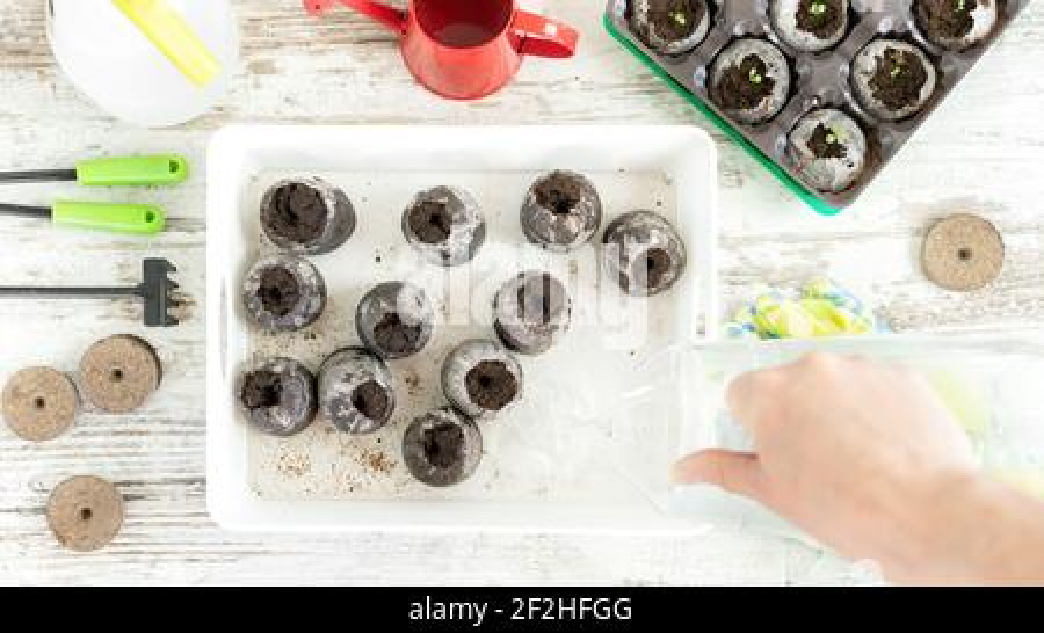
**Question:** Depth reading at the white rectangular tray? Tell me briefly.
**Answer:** About 107.8 centimeters.

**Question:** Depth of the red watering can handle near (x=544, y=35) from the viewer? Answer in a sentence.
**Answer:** The camera is 103.8 centimeters from the red watering can handle near (x=544, y=35).

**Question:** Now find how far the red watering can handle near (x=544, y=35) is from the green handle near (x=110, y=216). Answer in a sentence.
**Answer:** That's roughly 24.9 centimeters.

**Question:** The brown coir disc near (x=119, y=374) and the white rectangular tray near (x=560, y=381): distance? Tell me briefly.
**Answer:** approx 23.5 centimeters

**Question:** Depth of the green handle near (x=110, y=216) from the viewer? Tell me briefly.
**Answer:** Close to 106.7 centimeters.

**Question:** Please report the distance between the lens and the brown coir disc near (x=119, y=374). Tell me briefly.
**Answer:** 107.7 centimeters or so.

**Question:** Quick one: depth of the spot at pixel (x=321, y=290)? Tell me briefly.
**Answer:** Maybe 105.1 centimeters.

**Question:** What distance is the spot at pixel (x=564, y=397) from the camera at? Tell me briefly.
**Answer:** About 107.8 centimeters from the camera.

